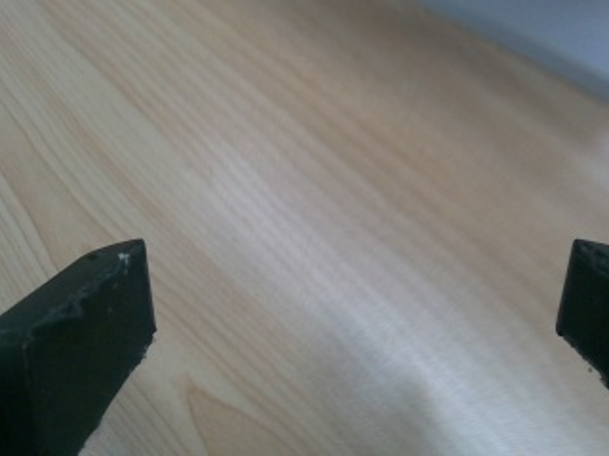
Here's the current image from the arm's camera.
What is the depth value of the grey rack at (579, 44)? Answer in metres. 0.224
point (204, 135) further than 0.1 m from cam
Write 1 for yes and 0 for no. 1
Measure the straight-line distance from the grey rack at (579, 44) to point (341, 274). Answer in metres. 0.192
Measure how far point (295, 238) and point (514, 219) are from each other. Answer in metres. 0.098
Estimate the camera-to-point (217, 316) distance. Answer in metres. 0.162
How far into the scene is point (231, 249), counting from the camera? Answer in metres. 0.175
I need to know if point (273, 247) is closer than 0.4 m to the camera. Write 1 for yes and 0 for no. 1
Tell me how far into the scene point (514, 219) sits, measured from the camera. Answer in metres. 0.181
